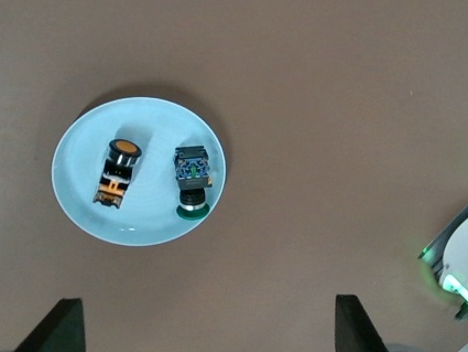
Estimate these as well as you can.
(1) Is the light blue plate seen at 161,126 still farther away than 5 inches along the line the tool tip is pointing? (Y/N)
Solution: Y
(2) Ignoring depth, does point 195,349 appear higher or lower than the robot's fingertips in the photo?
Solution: lower
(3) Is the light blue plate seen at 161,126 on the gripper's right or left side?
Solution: left
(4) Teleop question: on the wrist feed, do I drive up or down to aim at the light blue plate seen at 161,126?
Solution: up
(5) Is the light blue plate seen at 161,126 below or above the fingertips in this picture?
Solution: above
